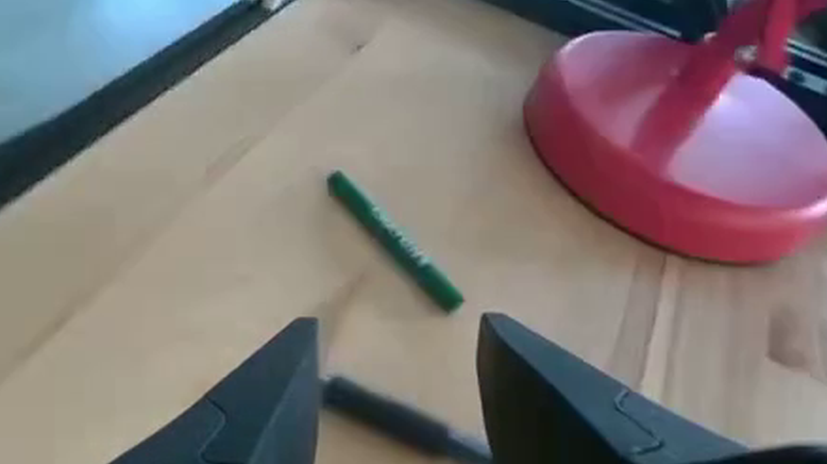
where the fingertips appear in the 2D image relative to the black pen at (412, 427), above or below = Above
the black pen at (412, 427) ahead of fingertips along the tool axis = 5.5 cm
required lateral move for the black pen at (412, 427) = Right
